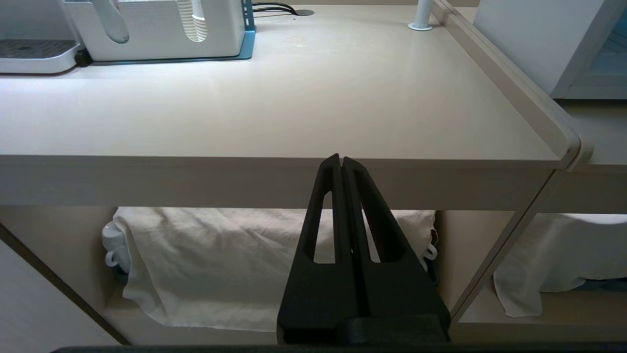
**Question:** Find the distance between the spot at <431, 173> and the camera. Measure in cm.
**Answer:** Estimated at 40.6 cm.

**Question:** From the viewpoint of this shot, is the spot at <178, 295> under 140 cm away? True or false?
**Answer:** true

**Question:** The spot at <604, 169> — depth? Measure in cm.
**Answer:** 39.6 cm from the camera.

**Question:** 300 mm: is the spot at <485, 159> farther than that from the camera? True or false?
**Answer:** true

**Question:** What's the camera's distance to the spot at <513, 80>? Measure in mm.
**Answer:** Estimated at 488 mm.

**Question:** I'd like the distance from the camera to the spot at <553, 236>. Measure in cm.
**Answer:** The camera is 68.6 cm from the spot at <553, 236>.

